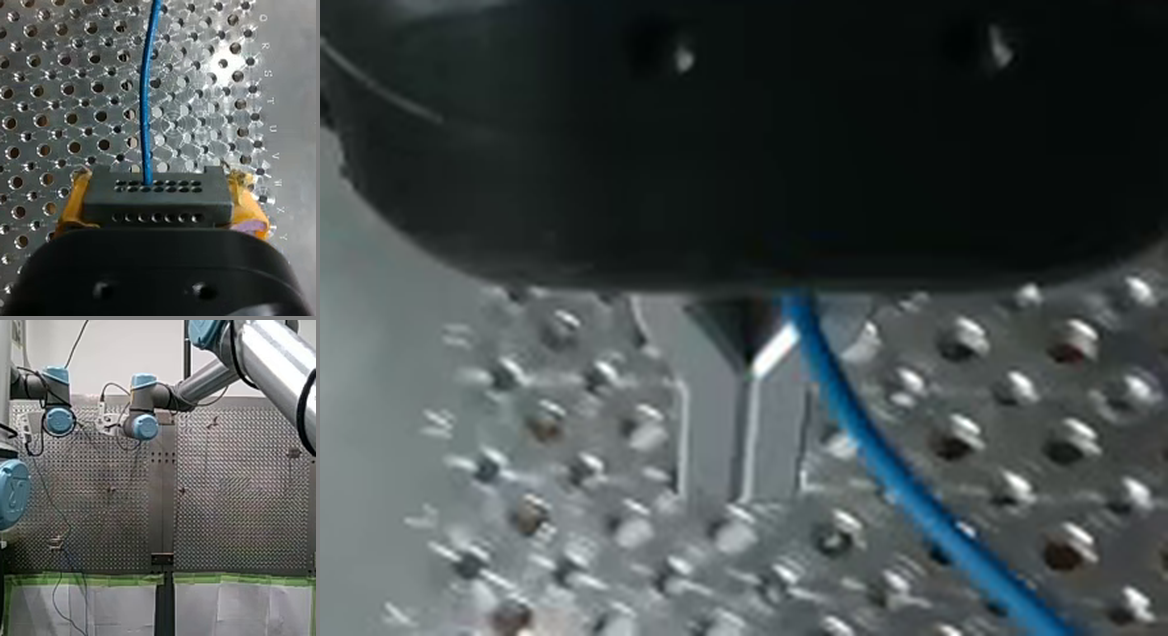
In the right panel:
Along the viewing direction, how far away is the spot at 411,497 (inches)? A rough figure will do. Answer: About 11 in from the camera.
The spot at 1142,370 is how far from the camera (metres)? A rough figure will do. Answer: Around 0.27 m.
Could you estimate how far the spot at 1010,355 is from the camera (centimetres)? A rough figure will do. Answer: Roughly 27 cm from the viewpoint.
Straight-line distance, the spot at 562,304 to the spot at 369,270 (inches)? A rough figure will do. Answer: Close to 2 in.
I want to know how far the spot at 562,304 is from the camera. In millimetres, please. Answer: About 291 mm.
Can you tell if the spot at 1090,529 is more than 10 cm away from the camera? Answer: Yep.
